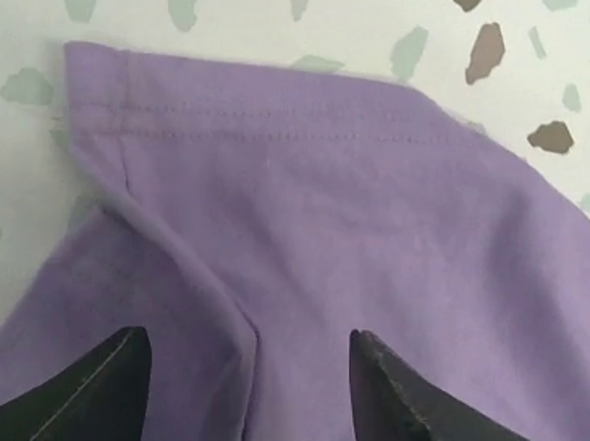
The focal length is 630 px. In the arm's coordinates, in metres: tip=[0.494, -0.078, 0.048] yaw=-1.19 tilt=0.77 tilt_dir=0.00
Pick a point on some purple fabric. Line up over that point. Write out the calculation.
Purple fabric: at (291, 209)
Where the gripper would land: (220, 318)
Offset right in the image ~ 0.022 m
Offset up in the image ~ 0.029 m
Image right, in the arm's axes = (cos(yaw), sin(yaw)) = (cos(-1.19), sin(-1.19)) = (0.372, -0.928)
Image up, in the arm's axes = (-sin(yaw), cos(yaw)) = (0.928, 0.372)
Move = offset right * image right + offset up * image up = 0.022 * (0.372, -0.928) + 0.029 * (0.928, 0.372) = (0.035, -0.010) m
New position = tip + move = (0.494, -0.078) + (0.035, -0.010) = (0.529, -0.088) m
Distance to move = sqrt(0.035**2 + (-0.010)**2) = 0.036 m
Lined up to begin with (within 0.02 m)? 0.036 >= 0.02, so no
